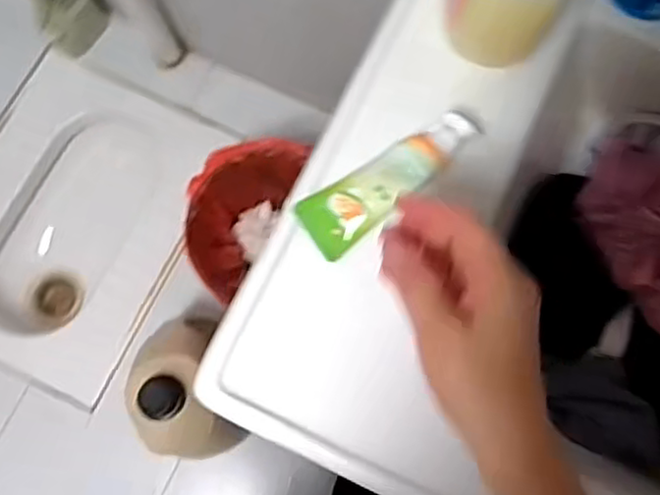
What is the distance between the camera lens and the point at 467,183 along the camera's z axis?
0.455 m

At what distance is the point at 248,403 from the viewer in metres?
0.439

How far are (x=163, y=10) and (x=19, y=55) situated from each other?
38.7 cm

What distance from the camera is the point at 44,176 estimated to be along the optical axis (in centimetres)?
142.4

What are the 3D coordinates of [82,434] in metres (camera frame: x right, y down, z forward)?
(-0.441, 0.331, 1.306)

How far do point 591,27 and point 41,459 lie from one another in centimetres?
120.0

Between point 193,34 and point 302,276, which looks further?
point 193,34

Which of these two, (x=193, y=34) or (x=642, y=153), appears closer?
(x=642, y=153)

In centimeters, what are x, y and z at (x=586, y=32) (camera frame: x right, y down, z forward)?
(19.3, -16.1, 48.7)

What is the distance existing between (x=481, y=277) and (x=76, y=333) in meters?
1.172

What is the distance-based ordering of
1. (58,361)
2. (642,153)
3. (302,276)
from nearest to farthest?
(302,276) < (642,153) < (58,361)

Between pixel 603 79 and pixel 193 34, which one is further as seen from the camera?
pixel 193 34

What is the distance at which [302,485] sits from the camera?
1.250 m

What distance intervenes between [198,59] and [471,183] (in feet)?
3.551

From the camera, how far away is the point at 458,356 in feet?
0.986

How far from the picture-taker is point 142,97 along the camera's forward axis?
1.428m

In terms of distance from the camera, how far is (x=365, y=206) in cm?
43.8

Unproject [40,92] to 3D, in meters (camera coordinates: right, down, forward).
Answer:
(-0.566, -0.312, 1.381)

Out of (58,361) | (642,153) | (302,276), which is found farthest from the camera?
(58,361)

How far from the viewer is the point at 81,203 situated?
4.791ft

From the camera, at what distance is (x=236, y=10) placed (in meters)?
1.441

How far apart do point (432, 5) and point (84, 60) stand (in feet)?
3.539

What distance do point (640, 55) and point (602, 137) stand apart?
7.5 cm
